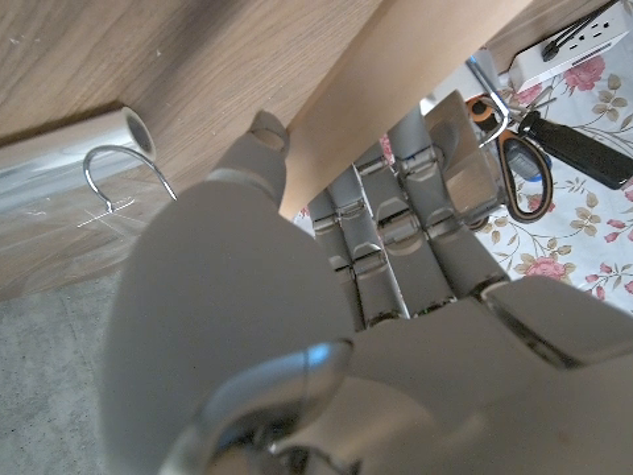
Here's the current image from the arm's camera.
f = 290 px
**Question:** For the spot at pixel x=632, y=41 and the spot at pixel x=118, y=63, whose distance to the camera is larger?
**Answer:** Of the two, the spot at pixel x=632, y=41 and the spot at pixel x=118, y=63, the farther is the spot at pixel x=632, y=41.

**Question:** between the spot at pixel x=187, y=151 and the spot at pixel x=470, y=190 which is further from camera
**Answer:** In this photo, of the spot at pixel x=187, y=151 and the spot at pixel x=470, y=190, the more distant one is the spot at pixel x=187, y=151.

**Question:** How much distance separates the camera from the spot at pixel x=115, y=81, in mm?
**Answer:** The distance between the lens and the spot at pixel x=115, y=81 is 237 mm.

**Question:** How much is the distance from the spot at pixel x=3, y=449 to the spot at pixel x=470, y=190, in mm?
**Answer:** The distance from the spot at pixel x=3, y=449 to the spot at pixel x=470, y=190 is 1191 mm.

**Question:** Let me know the depth of the spot at pixel x=514, y=45. Report lengths in mm.
**Answer:** The distance from the camera to the spot at pixel x=514, y=45 is 434 mm.

**Question:** What depth would a depth sensor at the camera report for the spot at pixel x=3, y=449, in mm?
**Answer:** Judging by eye, the spot at pixel x=3, y=449 is 790 mm from the camera.

**Question:** how far apart the spot at pixel x=514, y=45 and the spot at pixel x=118, y=63
Report lengths in mm.
**Answer:** The distance separating the spot at pixel x=514, y=45 and the spot at pixel x=118, y=63 is roughly 519 mm.

**Question:** need distance the spot at pixel x=632, y=41 to the spot at pixel x=187, y=151
Report lengths in mm.
**Answer:** The distance of the spot at pixel x=632, y=41 from the spot at pixel x=187, y=151 is about 706 mm.

